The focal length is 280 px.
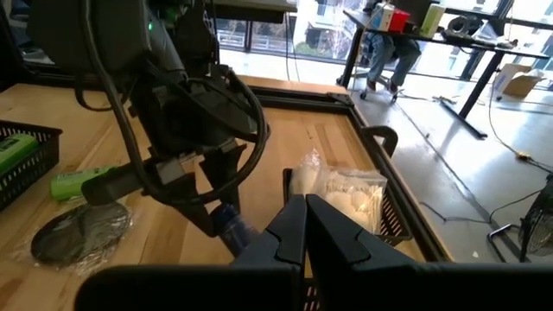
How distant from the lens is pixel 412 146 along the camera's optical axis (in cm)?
237.1

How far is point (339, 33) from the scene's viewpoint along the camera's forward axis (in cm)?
337.6

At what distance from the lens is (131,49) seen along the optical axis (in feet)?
0.56

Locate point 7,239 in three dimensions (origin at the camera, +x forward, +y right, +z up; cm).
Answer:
(31.1, -30.6, -9.4)

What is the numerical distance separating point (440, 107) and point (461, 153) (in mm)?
968

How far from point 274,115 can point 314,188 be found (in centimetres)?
32.4

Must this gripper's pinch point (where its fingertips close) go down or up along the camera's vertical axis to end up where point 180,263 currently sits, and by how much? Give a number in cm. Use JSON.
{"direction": "down", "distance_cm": 10.5}

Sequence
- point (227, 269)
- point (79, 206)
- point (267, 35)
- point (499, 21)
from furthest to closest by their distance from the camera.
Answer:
point (267, 35) → point (499, 21) → point (79, 206) → point (227, 269)

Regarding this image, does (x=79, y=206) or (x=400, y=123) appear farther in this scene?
(x=400, y=123)

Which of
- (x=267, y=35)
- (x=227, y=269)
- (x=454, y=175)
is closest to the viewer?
(x=227, y=269)

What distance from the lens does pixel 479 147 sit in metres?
2.54

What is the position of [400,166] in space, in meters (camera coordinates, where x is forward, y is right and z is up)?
(2.101, 0.885, -0.079)

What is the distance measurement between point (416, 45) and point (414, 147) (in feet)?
3.36

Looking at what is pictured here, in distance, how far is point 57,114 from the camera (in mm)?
511

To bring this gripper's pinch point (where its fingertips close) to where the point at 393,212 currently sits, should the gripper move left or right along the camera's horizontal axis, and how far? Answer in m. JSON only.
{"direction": "right", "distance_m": 0.145}

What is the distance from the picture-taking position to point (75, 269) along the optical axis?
29.6 cm

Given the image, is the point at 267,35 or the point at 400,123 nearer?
the point at 400,123

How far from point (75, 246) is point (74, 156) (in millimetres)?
182

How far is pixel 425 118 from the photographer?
2.88 m

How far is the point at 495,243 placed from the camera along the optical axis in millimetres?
1588

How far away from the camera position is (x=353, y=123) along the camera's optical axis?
2.157 feet

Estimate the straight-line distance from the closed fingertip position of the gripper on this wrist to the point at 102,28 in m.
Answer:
0.16

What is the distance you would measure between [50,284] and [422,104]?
3483 mm

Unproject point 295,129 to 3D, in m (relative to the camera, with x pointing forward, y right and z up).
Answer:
(0.606, 0.028, 0.057)

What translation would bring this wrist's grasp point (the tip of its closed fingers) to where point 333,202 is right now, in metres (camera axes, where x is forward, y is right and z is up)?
(0.251, 0.056, -0.041)

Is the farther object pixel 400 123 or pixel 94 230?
pixel 400 123

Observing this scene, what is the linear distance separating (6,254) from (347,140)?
0.55 m
